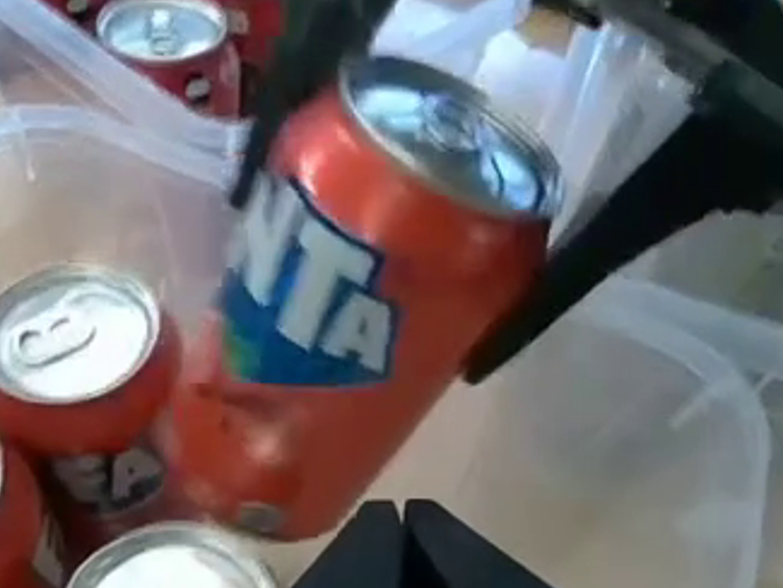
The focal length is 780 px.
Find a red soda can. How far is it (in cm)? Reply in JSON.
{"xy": [386, 256], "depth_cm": 15.1}
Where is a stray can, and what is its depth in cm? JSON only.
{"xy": [162, 30], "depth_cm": 33.7}
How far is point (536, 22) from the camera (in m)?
0.610
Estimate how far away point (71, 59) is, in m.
0.286
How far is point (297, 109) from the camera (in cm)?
17.7
